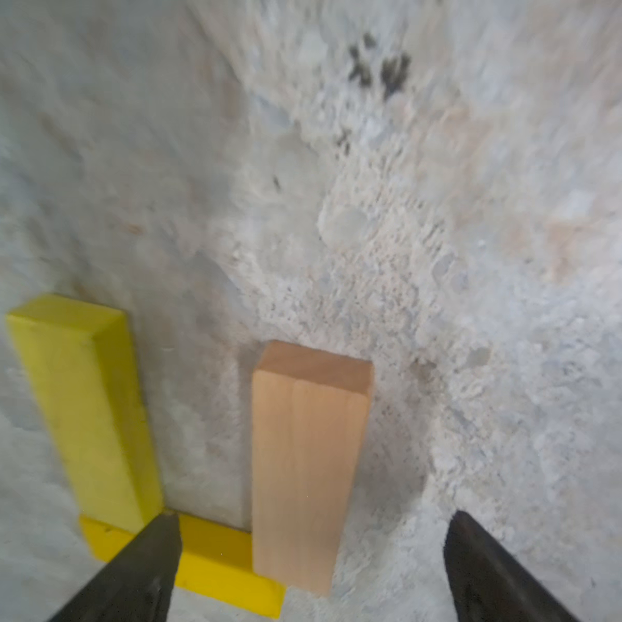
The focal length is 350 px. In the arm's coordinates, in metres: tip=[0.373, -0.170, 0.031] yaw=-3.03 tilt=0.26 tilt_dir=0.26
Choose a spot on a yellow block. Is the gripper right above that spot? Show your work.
Yellow block: at (70, 335)
Spot straight below the gripper: (316, 511)
Error right in the picture ≈ -0.066 m
Error up in the picture ≈ 0.045 m
Picture right, in the arm's axes = (cos(yaw), sin(yaw)) = (cos(-3.03), sin(-3.03)) = (-0.994, -0.111)
Picture up, in the arm's axes = (-sin(yaw), cos(yaw)) = (0.111, -0.994)
Move = error right × picture right + error up × picture up = -0.066 × (-0.994, -0.111) + 0.045 × (0.111, -0.994) = (0.071, -0.037) m
Target = tip + move = (0.373, -0.170) + (0.071, -0.037) = (0.444, -0.207) m
Length of the move = √(0.071² + (-0.037)²) = 0.080 m
Lined up (within 0.02 m)? 0.080 ≥ 0.02, so no
